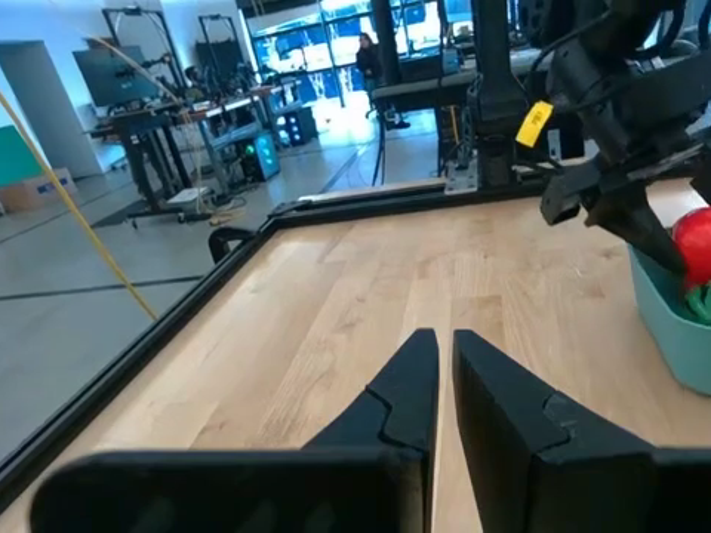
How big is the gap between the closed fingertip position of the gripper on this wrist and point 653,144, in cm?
30.8

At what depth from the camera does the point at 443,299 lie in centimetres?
48.4

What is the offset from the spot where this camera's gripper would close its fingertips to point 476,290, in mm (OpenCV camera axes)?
(103, 5, 376)

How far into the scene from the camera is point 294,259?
686mm

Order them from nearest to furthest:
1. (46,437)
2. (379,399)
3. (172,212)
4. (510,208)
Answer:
1. (379,399)
2. (46,437)
3. (510,208)
4. (172,212)

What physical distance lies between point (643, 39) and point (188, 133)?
4735 millimetres

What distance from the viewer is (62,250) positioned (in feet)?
15.43

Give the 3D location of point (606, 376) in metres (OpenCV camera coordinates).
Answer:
(0.180, 0.079, 0.325)

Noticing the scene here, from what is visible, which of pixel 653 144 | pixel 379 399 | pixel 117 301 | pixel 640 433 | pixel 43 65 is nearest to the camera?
pixel 379 399

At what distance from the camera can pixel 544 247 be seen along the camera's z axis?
0.54 metres

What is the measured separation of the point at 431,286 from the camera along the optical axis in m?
0.52

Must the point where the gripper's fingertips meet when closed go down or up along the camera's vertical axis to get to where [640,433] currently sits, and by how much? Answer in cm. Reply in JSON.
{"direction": "down", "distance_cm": 8.2}

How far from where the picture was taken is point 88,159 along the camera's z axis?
18.540 ft

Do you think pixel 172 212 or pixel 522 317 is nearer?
pixel 522 317

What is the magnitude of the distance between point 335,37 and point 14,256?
3.76m

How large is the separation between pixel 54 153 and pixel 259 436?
643.9 cm

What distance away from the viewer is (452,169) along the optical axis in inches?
33.09

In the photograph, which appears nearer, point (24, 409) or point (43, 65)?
point (24, 409)

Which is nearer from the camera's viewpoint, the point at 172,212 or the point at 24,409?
the point at 24,409

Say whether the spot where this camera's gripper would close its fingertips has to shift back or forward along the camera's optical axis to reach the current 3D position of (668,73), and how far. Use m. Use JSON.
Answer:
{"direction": "forward", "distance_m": 0.186}

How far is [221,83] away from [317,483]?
203.10 inches

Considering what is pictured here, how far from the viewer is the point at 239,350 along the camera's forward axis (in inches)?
19.36

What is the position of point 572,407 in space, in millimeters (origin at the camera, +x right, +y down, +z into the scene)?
(31, 20, 66)

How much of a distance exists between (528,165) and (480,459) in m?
0.66

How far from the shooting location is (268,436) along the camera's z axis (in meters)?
0.36

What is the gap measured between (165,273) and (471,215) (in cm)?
316.6

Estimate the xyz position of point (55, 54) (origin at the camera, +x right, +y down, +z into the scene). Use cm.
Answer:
(-308.2, -219.9, 526.9)
